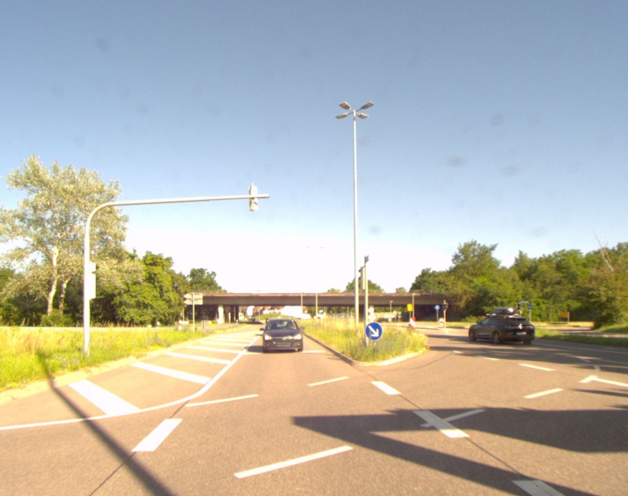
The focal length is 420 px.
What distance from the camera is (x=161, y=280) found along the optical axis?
5382 centimetres

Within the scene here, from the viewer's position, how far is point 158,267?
2106 inches

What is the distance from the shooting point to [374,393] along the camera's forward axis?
8349 mm

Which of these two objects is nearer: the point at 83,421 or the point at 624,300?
the point at 83,421

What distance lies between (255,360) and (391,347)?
503cm

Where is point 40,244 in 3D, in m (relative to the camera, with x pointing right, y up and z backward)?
(-25.63, 0.28, -38.24)

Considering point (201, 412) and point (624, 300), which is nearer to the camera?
point (201, 412)

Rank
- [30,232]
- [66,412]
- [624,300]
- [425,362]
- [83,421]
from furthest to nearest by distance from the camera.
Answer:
[624,300] → [30,232] → [425,362] → [66,412] → [83,421]

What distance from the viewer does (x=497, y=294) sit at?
82.1m

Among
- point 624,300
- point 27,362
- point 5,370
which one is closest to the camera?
point 5,370

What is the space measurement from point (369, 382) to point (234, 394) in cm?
328

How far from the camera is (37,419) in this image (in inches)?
256

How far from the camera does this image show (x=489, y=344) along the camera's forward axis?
953 inches

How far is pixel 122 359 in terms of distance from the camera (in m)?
14.3

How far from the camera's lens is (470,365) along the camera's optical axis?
12.9 meters

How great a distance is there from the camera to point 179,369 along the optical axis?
13113mm

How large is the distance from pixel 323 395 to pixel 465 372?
497 centimetres

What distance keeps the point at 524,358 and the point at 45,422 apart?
15.4 metres

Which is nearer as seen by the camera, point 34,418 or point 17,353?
point 34,418

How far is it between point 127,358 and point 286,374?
723 cm

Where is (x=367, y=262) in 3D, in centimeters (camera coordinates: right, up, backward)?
(172, -56, -1482)

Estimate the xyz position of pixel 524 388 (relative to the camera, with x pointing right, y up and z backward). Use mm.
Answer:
(4401, -2999, -8946)

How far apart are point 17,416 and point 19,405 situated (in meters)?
1.22
